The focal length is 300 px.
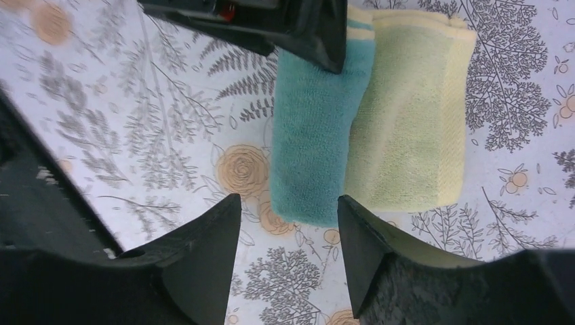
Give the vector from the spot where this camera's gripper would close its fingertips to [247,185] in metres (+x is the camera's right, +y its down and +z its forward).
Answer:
(-0.030, -0.003, 0.066)

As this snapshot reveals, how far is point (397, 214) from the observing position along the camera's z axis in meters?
0.211

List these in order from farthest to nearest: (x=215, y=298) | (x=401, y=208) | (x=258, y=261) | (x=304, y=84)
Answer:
1. (x=258, y=261)
2. (x=401, y=208)
3. (x=304, y=84)
4. (x=215, y=298)

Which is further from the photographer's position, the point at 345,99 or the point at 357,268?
the point at 345,99

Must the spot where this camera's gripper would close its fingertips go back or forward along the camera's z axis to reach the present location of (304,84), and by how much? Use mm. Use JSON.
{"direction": "forward", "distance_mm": 18}

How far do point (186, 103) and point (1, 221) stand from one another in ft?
0.574

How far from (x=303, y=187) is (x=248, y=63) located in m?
0.097

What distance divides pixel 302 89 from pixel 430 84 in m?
0.083

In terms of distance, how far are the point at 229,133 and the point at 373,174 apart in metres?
0.105

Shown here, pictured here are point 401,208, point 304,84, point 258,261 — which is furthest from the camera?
point 258,261

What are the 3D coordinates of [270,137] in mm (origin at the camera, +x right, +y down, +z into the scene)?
(-14, -20, 210)

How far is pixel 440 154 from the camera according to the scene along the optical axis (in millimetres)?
190

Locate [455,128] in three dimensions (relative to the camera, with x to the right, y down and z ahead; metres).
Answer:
(0.107, -0.024, 0.189)

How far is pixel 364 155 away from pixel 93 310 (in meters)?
0.171

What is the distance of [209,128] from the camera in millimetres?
212

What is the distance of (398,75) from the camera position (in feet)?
0.601

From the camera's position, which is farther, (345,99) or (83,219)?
(83,219)

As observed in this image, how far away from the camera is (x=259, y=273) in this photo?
0.729ft

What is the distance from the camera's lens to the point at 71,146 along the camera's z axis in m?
0.220

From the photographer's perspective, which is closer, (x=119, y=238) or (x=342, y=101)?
(x=342, y=101)

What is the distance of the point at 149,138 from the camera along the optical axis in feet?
0.708

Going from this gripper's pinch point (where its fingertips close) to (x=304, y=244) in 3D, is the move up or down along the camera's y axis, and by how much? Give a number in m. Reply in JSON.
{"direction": "down", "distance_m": 0.040}

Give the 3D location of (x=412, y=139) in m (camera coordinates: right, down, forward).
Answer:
(0.079, -0.017, 0.190)

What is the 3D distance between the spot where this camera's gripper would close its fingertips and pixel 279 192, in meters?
0.033

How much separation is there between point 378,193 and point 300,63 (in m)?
0.098

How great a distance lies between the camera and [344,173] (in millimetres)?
182

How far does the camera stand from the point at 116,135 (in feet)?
0.712
